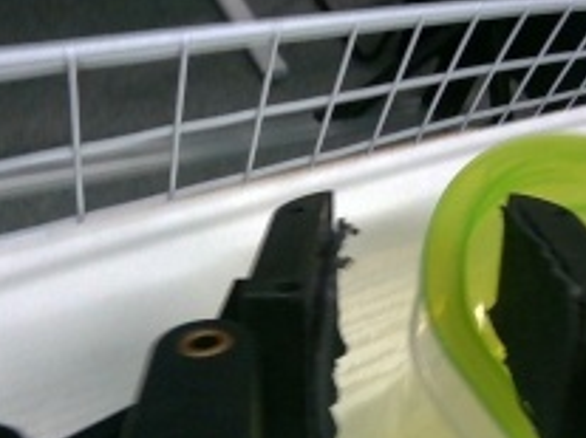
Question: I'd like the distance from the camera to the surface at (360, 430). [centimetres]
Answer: It's roughly 15.4 centimetres from the lens.

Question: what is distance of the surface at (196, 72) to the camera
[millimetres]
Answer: The camera is 1714 millimetres from the surface at (196, 72).

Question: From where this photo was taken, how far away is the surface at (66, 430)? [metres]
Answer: About 0.138 metres from the camera.

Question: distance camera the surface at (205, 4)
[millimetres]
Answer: 1803 millimetres.

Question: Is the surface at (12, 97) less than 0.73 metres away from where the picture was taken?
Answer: Nope.

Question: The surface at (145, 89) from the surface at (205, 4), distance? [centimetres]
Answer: ~40.5 centimetres

